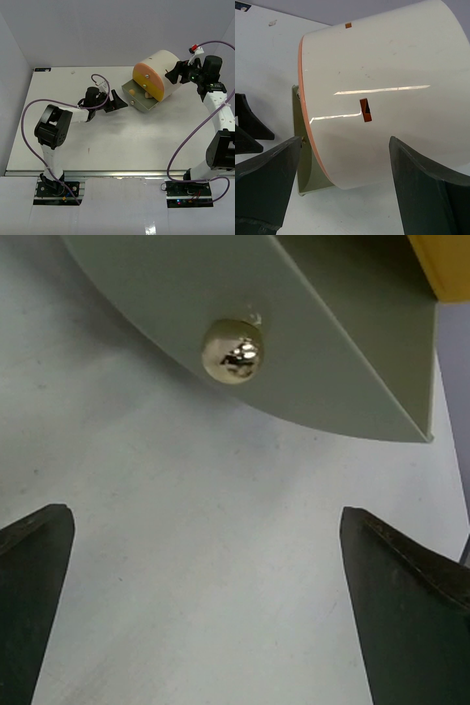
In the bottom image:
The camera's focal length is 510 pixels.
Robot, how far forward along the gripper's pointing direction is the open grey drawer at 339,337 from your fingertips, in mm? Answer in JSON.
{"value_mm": 64}

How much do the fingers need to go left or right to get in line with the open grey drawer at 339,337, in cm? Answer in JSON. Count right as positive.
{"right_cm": 4.5}

